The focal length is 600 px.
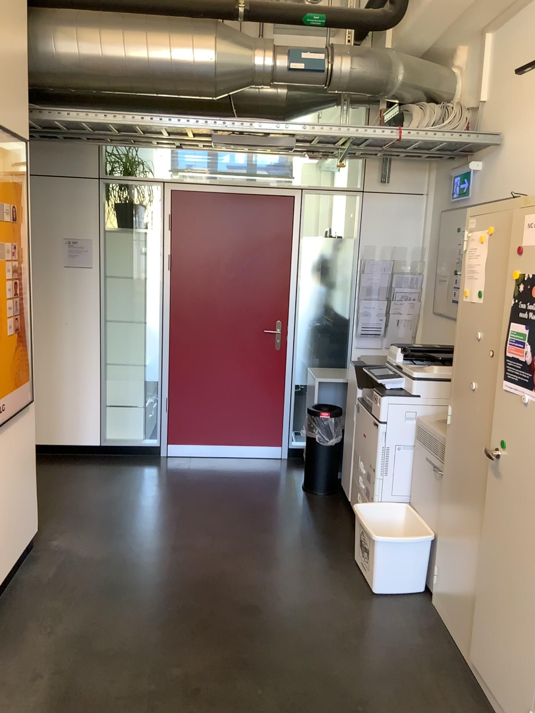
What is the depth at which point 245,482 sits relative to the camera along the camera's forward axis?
4371mm

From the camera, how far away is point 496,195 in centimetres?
349

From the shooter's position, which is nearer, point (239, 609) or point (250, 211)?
point (239, 609)

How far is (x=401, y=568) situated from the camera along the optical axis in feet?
9.68

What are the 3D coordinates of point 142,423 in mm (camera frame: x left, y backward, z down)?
(1014, -4867, 609)

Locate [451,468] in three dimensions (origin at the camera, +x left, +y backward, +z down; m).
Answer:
(-0.83, -2.69, 0.54)

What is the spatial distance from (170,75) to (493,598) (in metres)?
2.98

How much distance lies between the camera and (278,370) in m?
4.79

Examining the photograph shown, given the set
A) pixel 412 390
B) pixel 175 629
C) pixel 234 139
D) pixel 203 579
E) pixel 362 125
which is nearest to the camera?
pixel 175 629

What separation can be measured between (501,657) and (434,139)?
271 cm

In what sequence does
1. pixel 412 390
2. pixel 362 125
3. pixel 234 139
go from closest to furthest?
pixel 412 390
pixel 234 139
pixel 362 125

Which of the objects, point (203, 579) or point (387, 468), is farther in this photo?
point (387, 468)

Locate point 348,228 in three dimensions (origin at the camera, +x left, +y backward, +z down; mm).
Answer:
(-637, -4641, -936)

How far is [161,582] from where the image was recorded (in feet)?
9.76

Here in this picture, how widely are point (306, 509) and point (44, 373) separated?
2.31 meters

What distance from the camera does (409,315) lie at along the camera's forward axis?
469cm

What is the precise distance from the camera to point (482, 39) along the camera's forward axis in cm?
370

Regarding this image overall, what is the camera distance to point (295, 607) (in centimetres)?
281

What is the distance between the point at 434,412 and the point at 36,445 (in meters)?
3.16

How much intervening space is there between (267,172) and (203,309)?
1.15 meters

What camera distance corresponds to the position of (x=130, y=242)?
15.3 ft

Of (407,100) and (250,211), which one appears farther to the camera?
(250,211)

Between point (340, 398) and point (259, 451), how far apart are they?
2.92 ft
